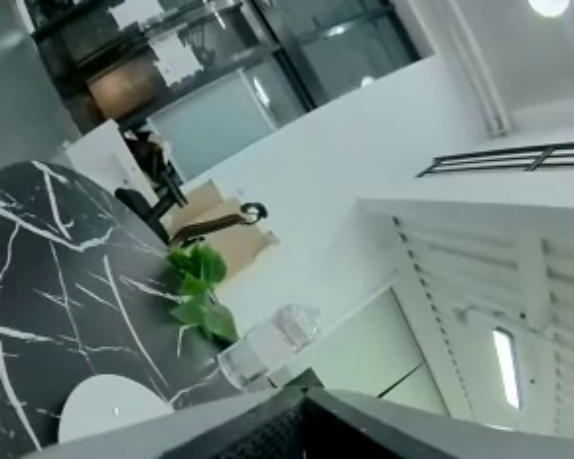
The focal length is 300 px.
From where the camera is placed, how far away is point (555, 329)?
1.93 metres

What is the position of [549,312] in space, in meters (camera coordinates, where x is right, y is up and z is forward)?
(2.142, -0.660, 1.886)

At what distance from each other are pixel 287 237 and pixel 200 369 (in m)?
2.97

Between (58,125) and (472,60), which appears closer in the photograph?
(58,125)

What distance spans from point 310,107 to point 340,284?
7.408 ft

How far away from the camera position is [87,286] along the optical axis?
269mm

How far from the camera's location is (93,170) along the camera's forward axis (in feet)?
7.98

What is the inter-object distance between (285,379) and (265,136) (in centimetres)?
304.6

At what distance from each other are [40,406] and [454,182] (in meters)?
3.01

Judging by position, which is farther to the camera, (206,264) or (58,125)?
(58,125)

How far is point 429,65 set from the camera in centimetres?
354.5

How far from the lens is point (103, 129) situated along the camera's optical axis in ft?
7.98

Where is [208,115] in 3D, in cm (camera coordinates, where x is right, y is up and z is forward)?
(-93.0, 134.9, 336.0)

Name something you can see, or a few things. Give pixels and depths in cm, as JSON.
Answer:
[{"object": "plate", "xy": [113, 408], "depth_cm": 17.6}]

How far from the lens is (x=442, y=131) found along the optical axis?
366.7cm

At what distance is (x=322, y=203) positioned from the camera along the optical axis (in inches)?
134.58

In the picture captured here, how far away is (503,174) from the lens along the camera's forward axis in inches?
83.10
